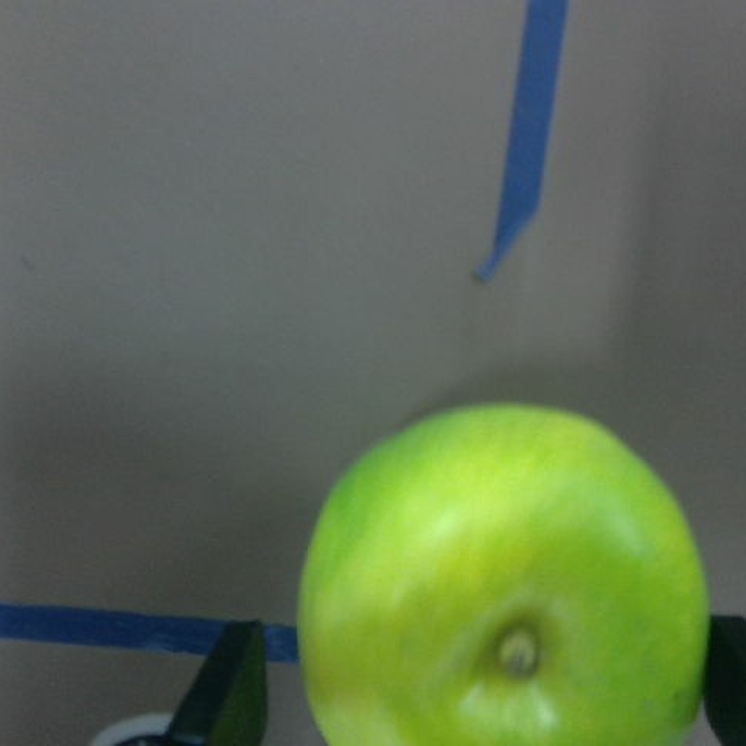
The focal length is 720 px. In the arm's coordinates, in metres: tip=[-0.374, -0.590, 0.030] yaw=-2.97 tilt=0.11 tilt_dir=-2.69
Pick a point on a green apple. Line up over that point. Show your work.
Green apple: at (504, 589)
Spot straight below the gripper: (479, 634)
Offset right in the image ≈ 0.001 m
Offset up in the image ≈ 0.021 m
Image right, in the arm's axes = (cos(yaw), sin(yaw)) = (cos(-2.97), sin(-2.97)) = (-0.985, -0.171)
Image up, in the arm's axes = (-sin(yaw), cos(yaw)) = (0.171, -0.985)
Move = offset right × image right + offset up × image up = 0.001 × (-0.985, -0.171) + 0.021 × (0.171, -0.985) = (0.003, -0.021) m
Goal = tip + move = (-0.374, -0.590) + (0.003, -0.021) = (-0.371, -0.611) m
Length of the move = √(0.003² + (-0.021)²) = 0.021 m
Lined up before moving (within 0.02 m)? 0.021 ≥ 0.02, so no
